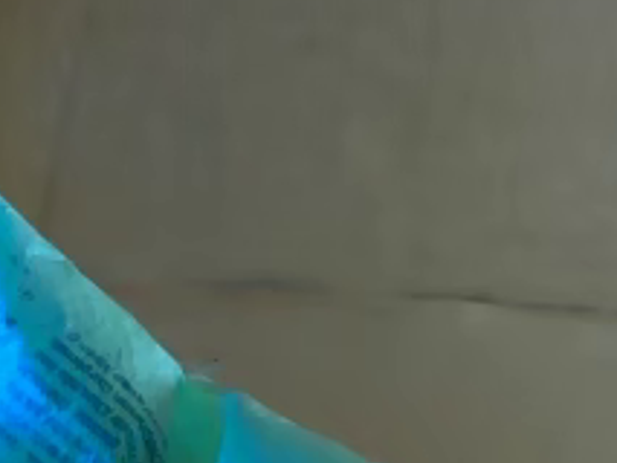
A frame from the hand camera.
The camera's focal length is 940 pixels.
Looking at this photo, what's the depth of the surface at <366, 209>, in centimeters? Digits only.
26.7

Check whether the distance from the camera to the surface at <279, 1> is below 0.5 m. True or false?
True

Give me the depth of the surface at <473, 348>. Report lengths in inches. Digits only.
11.0

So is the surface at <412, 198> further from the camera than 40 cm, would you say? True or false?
False

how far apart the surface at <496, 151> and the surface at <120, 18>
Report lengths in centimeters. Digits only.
10.9

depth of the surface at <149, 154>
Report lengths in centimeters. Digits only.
25.3

